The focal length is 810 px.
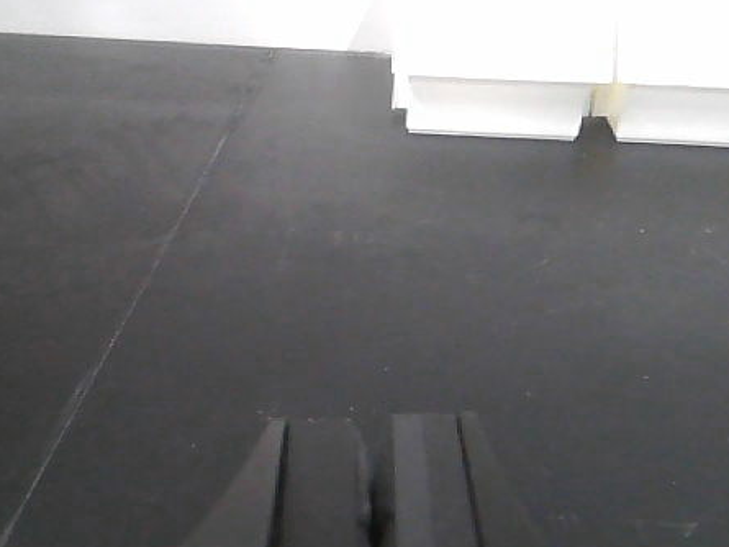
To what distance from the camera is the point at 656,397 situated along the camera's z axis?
1.192 ft

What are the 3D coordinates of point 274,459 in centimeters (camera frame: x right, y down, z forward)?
(-1.1, 2.3, 10.3)

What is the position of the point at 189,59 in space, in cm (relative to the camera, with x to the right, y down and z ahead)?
(-15.9, -19.5, 74.3)

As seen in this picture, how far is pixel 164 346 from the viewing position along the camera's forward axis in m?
0.381

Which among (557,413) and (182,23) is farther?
(182,23)

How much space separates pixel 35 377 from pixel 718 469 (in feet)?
0.953

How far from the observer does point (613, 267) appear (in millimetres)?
456

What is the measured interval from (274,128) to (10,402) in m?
0.324

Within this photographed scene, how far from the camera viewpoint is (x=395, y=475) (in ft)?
0.317

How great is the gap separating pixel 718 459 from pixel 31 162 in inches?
17.60

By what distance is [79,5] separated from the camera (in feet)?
2.582

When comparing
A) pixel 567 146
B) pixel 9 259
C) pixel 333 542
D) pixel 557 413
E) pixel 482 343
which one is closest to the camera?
pixel 333 542

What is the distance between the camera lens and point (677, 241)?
485 millimetres

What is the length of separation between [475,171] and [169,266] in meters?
0.226

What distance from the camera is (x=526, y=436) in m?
0.339

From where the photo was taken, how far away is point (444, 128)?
61.0 cm

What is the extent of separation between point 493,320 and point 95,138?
33.3 centimetres

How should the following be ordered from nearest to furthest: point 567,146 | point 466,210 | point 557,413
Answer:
1. point 557,413
2. point 466,210
3. point 567,146

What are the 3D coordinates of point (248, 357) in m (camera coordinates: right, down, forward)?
(-0.054, 0.039, 0.376)

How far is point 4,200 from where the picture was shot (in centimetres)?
49.8

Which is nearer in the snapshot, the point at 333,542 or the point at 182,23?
the point at 333,542

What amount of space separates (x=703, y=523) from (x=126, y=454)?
22.2cm

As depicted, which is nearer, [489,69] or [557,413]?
[557,413]
